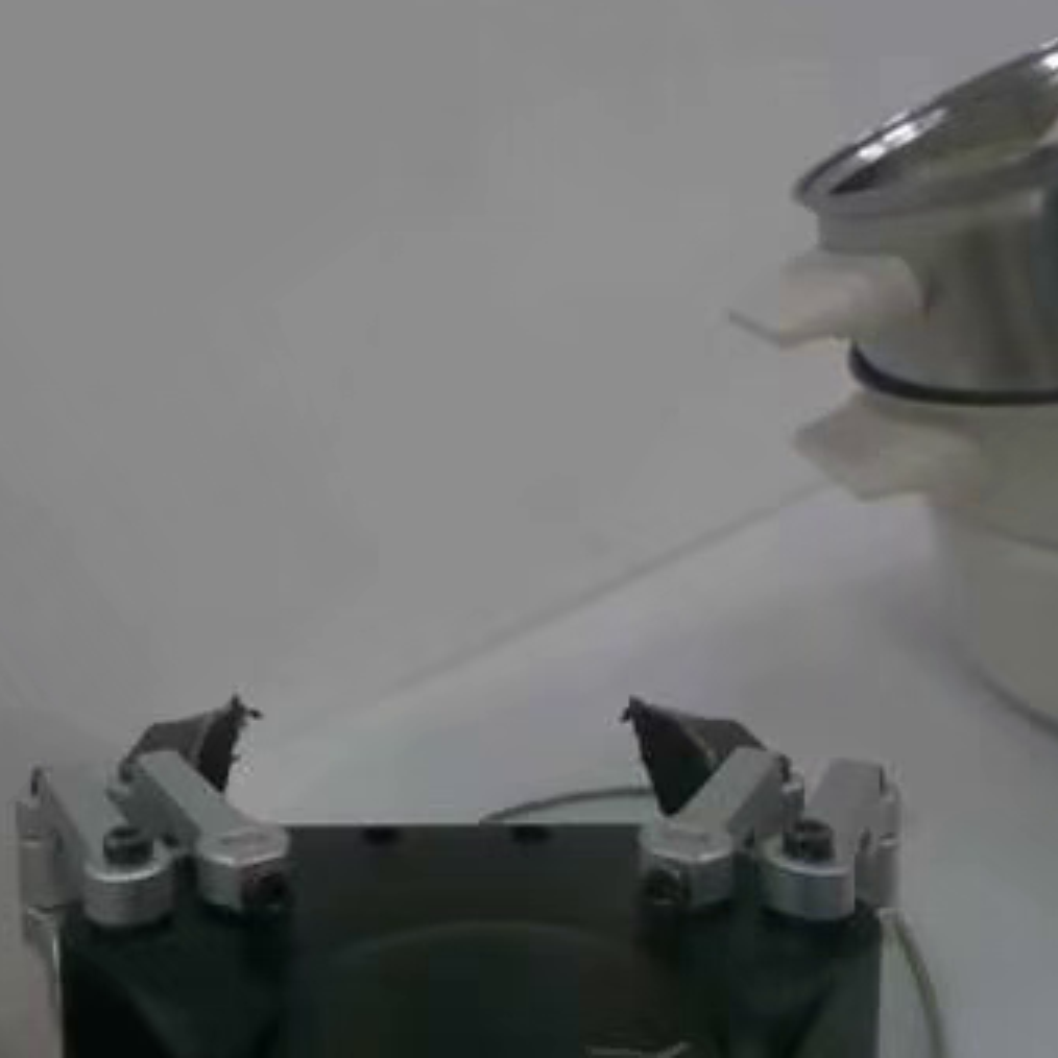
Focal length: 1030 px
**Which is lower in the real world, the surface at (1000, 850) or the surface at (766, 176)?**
the surface at (1000, 850)

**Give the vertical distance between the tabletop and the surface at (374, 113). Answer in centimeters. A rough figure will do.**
33 centimetres

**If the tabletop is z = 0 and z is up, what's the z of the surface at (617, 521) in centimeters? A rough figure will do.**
4 centimetres

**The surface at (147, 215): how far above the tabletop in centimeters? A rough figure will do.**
34 centimetres

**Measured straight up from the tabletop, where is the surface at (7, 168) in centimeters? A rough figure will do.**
40 centimetres

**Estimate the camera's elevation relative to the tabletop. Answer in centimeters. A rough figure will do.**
28 centimetres

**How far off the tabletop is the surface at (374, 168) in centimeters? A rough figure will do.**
31 centimetres

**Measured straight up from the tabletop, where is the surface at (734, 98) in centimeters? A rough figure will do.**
25 centimetres

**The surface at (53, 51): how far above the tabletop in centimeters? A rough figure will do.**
44 centimetres

